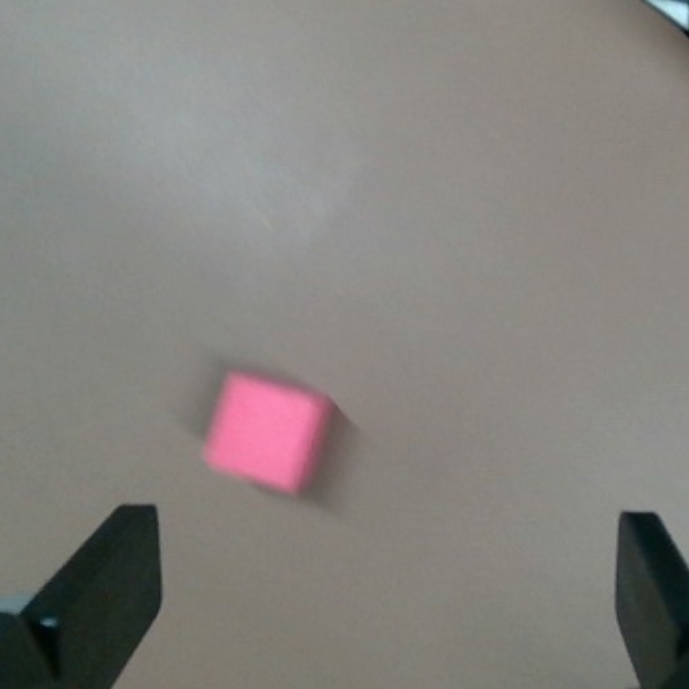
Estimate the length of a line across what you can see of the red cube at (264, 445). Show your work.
Physical size ≈ 6.5 cm
Edge pixels: (252, 481), (287, 384)
Size in pixels = √((287 - 252)² + (481 - 384)²) = 103 px
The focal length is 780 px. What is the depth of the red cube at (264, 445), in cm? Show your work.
Depth = focal length × physical size / size in pixels = 780 × 6.5 / 103 = 49.2 cm
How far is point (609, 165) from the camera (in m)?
0.587
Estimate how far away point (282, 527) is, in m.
0.554
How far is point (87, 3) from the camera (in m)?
0.614
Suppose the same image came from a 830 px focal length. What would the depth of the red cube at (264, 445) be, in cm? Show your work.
Depth = focal length × physical size / size in pixels = 830 × 6.5 / 103 = 52.4 cm
